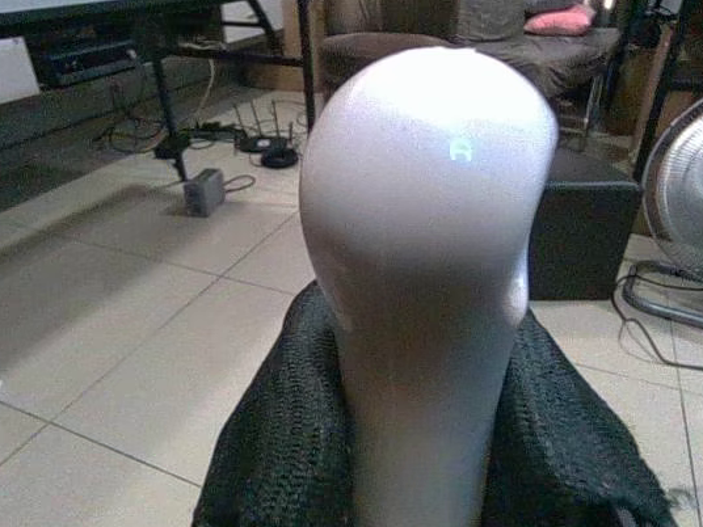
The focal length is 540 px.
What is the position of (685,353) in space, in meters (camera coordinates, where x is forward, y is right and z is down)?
(1.024, 0.650, 0.175)

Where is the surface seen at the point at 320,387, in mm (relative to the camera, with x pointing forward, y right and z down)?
(64, -4, 15)

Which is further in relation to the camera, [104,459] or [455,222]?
[104,459]

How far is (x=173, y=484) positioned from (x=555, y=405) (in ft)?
2.834

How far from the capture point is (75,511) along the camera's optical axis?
0.775m

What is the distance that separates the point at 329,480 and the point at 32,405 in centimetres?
105.8

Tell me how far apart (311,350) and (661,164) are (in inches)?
48.93

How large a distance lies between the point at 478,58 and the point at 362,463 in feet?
0.171

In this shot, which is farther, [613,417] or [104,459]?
[104,459]

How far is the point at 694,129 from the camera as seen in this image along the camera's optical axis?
1064 mm

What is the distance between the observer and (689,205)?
1.076m

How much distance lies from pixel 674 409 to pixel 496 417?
1.027 meters

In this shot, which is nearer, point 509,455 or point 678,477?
point 509,455

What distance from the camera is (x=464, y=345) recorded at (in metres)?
0.057

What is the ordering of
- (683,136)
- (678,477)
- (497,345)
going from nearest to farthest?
(497,345)
(678,477)
(683,136)

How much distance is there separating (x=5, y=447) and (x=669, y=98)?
1482mm

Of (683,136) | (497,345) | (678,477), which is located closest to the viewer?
(497,345)

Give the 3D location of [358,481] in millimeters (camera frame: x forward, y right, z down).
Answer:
(69, 1, 28)

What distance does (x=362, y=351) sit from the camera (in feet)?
0.191

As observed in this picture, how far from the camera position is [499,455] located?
67 mm

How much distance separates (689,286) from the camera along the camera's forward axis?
1.224m

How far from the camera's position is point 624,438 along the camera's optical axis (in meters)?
0.062

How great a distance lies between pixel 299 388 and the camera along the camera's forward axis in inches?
2.52
